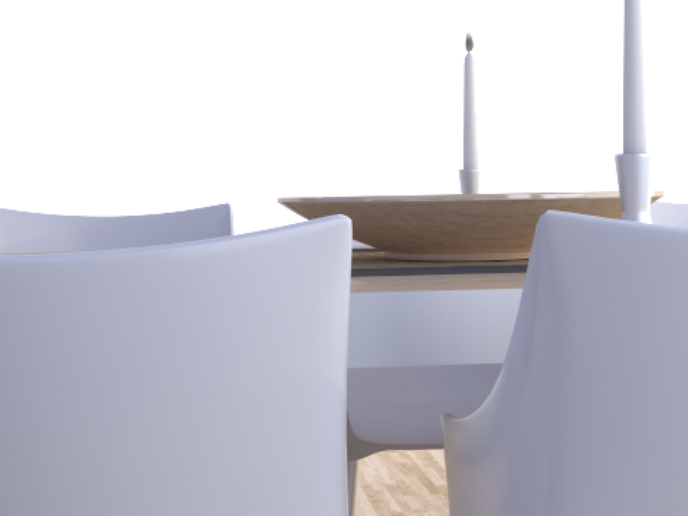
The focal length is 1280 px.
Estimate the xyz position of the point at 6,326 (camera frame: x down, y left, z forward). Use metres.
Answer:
(0.04, 0.22, 0.81)

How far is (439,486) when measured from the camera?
352 cm

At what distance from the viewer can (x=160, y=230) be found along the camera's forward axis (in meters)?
2.38

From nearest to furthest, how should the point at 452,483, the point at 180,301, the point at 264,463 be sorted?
the point at 180,301 → the point at 264,463 → the point at 452,483

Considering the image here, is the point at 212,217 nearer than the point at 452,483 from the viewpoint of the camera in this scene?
No

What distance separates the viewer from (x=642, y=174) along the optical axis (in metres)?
1.28

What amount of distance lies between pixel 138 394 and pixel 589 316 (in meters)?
0.32

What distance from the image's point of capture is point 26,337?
2.68 feet

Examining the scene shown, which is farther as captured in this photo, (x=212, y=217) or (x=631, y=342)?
(x=212, y=217)

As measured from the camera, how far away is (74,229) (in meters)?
2.37

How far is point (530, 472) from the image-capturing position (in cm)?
97

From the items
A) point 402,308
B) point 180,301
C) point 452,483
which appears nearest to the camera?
point 180,301

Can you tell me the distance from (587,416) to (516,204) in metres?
0.53

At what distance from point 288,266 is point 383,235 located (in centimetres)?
67

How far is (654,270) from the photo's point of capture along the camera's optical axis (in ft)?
2.92

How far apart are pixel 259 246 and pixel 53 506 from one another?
0.22m

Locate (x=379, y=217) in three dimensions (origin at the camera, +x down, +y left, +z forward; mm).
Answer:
(-47, -41, 1482)

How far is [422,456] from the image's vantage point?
12.9ft

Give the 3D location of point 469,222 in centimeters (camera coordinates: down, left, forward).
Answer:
(-4, -14, 146)

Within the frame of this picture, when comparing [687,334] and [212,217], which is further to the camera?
[212,217]

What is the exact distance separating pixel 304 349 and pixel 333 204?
614 millimetres

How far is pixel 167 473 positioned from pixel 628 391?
328 mm

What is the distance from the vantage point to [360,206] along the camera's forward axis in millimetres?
1469
